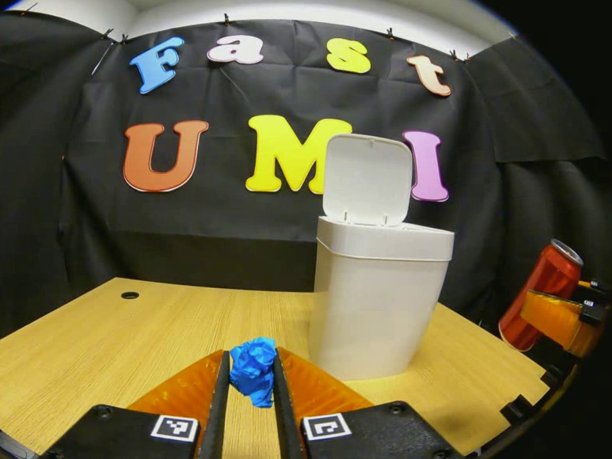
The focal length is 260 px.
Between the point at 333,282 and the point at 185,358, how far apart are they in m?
0.288

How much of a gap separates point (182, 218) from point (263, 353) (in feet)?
2.314

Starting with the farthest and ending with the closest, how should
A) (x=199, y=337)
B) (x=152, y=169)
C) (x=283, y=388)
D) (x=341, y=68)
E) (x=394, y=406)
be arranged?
(x=341, y=68), (x=152, y=169), (x=199, y=337), (x=283, y=388), (x=394, y=406)

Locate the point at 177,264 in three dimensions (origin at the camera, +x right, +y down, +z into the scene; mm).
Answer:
(-395, 122, 704)

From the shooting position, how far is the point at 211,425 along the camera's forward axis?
0.058 m

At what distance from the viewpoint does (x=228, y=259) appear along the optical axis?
73.5 cm

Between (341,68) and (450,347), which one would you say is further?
(341,68)

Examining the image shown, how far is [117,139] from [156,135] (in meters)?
0.155

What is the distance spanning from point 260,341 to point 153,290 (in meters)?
0.641

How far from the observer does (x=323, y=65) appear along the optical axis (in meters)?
0.838

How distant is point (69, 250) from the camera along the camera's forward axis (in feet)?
1.973

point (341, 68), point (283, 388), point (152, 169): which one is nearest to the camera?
point (283, 388)

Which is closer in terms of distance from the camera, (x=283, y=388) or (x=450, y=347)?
(x=283, y=388)

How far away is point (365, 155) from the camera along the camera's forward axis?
478 mm

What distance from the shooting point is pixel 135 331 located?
0.382 m

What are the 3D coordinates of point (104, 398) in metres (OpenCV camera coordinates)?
(-0.256, 0.261, 0.182)

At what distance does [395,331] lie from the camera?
33.6 centimetres

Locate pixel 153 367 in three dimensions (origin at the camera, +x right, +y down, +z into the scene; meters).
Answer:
(-0.231, 0.251, 0.290)

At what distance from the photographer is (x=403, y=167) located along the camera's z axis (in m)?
0.487

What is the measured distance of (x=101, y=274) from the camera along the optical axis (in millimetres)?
654

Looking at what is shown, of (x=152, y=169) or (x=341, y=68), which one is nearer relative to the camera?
(x=152, y=169)

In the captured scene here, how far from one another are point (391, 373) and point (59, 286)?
106.2 cm

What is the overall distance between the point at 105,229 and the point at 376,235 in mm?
822
